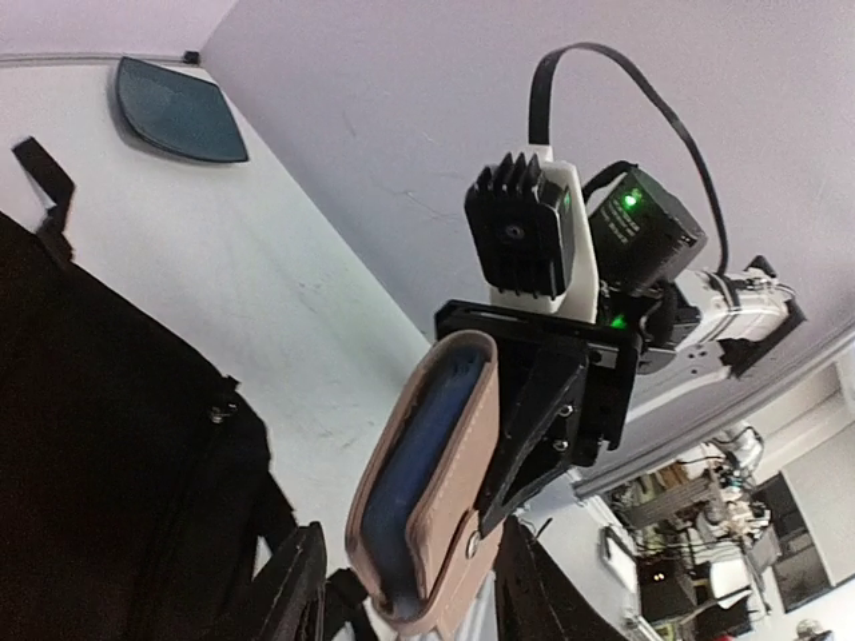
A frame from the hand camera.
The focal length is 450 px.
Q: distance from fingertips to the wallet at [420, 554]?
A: 1.2 cm.
